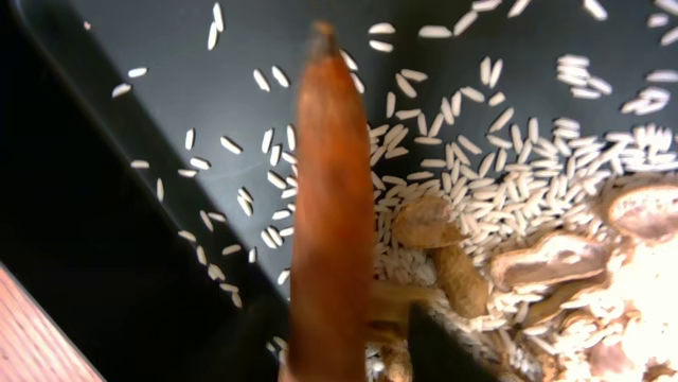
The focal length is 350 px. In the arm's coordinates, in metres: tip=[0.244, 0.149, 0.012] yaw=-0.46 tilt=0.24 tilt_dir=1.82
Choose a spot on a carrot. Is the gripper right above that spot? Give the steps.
Carrot: pixel (331, 280)
Spot straight below the gripper: (337, 314)
Gap right in the image ≈ 0.001 m
Gap up in the image ≈ 0.017 m
Image right, in the arm's axes = (cos(yaw), sin(yaw)) = (cos(-0.46), sin(-0.46)) = (0.896, -0.444)
Image up, in the arm's axes = (-sin(yaw), cos(yaw)) = (0.444, 0.896)
Move = gap right * image right + gap up * image up = 0.001 * (0.896, -0.444) + 0.017 * (0.444, 0.896) = (0.008, 0.015) m
Target = tip + move = (0.244, 0.149) + (0.008, 0.015) = (0.252, 0.164) m
Length of the move = sqrt(0.008^2 + 0.015^2) = 0.017 m
Lined up (within 0.02 m)? 0.017 < 0.02, so yes
